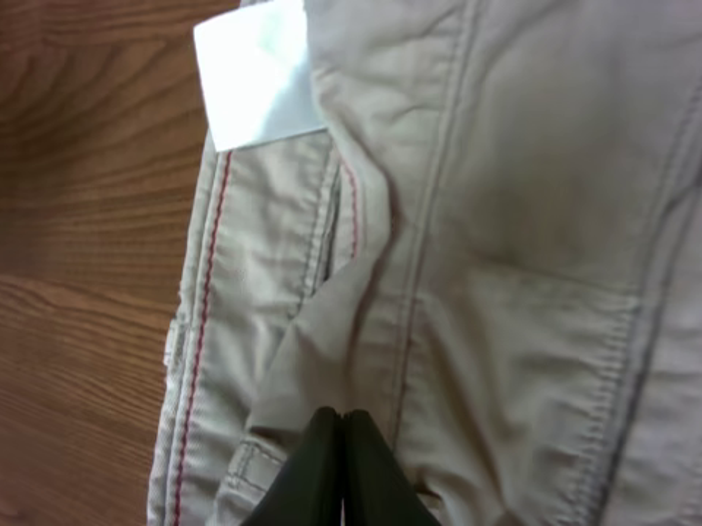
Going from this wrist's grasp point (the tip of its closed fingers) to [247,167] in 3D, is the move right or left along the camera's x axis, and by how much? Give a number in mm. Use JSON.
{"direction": "left", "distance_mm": 39}

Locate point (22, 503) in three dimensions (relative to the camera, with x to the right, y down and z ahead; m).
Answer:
(-0.218, 0.160, 0.308)

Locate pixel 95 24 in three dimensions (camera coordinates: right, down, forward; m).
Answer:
(-0.121, -0.113, 0.219)

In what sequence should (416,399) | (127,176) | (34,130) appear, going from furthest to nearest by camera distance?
1. (34,130)
2. (127,176)
3. (416,399)

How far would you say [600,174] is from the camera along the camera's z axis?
147 mm

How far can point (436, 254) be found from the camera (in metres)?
0.167

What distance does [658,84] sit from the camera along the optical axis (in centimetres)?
13.8

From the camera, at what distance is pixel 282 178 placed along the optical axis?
185mm

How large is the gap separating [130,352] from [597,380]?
0.214m

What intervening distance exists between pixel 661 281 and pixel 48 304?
292 millimetres

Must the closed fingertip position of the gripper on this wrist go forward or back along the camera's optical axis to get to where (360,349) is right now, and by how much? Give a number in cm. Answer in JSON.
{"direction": "forward", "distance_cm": 8.1}

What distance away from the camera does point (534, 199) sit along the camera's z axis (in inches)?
6.10

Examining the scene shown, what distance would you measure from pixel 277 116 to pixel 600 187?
11.5 centimetres

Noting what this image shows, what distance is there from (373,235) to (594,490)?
111 mm

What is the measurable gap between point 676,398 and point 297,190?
14.3cm

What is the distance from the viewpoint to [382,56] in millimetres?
161

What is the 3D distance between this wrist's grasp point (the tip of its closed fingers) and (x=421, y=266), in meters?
0.085

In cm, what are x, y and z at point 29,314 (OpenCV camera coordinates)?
(-18.9, 3.1, 27.3)

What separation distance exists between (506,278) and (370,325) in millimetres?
51

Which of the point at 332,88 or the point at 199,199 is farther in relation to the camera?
the point at 199,199

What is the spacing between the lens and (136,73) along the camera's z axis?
0.702 ft

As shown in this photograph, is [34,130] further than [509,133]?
Yes

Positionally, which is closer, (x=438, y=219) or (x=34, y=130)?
(x=438, y=219)

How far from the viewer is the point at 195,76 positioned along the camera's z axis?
0.661ft

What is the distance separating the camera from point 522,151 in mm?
154

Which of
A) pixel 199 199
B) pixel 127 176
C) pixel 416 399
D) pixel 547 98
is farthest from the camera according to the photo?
pixel 127 176

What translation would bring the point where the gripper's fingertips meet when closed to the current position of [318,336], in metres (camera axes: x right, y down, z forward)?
(-0.010, -0.007, 0.082)
